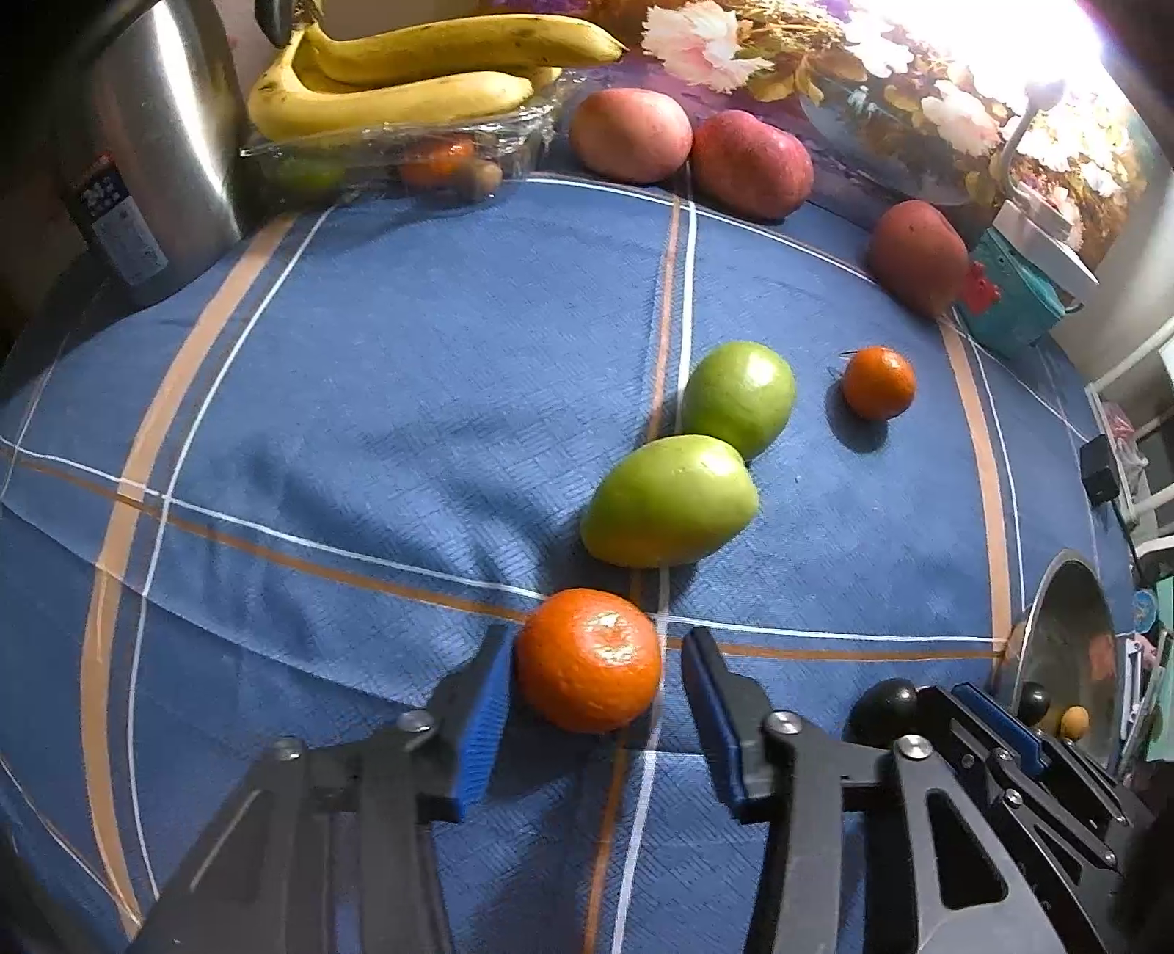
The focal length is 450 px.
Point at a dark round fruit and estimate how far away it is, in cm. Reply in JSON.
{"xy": [882, 717], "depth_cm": 12.6}
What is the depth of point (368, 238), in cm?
17.2
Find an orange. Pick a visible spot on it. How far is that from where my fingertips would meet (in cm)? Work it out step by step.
Where the fingertips would meet: at (593, 633), depth ≈ 13.1 cm
Orange: at (588, 650), depth ≈ 10.4 cm
Forward = object depth − fingertip depth = 10.4 − 13.1 = -2.7 cm
Right of the fingertips ≈ -0.1 cm
Down from the fingertips ≈ -0.3 cm
Distance = √(forward² + right² + down²) = √((-2.7)² + (-0.1)² + (-0.3)²) = 2.7 cm
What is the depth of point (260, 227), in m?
0.169
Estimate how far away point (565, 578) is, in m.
0.138
